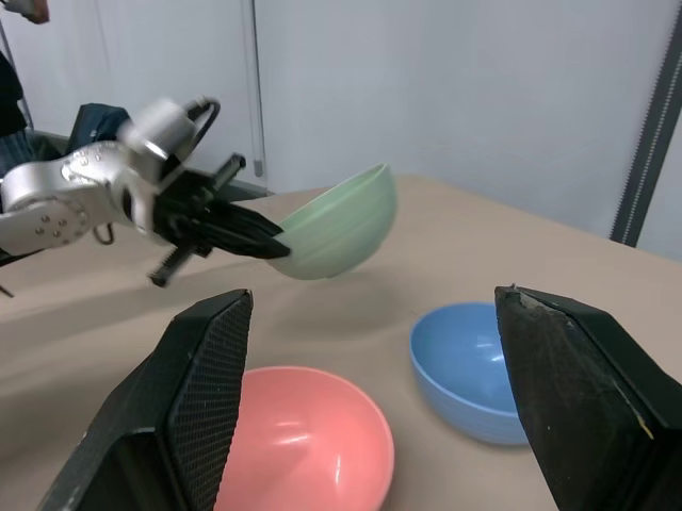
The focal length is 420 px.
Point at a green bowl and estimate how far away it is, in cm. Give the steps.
Location: (335, 233)
Opposite edges: (275, 268), (396, 196)
Apparent size = sqrt((396 - 275)^2 + (268 - 196)^2) = 141 px
True size ≈ 12.4 cm
Distance = focal length * true size / apparent size = 420 * 12.4 / 141 = 36.9 cm
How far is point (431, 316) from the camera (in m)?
0.343
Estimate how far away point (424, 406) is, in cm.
32.0
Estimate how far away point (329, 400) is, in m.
0.297
